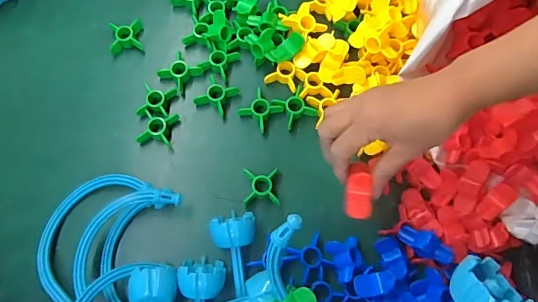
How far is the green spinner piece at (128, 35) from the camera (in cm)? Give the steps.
Opposite edges: (114, 24), (115, 55)
Real size ≈ 4.1 cm
Size in the image = sqrt((115 - 114)^2 + (55 - 24)^2) = 31 px
Focal length ≈ 440 px
Distance = focal length * real size / size in the image = 440 * 4.1 / 31 = 58.2 cm
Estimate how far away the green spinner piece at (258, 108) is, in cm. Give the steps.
Opposite edges: (284, 102), (259, 130)
Real size ≈ 4.6 cm
Size in the image = sqrt((284 - 259)^2 + (130 - 102)^2) = 38 px
Distance = focal length * real size / size in the image = 440 * 4.6 / 38 = 53.3 cm
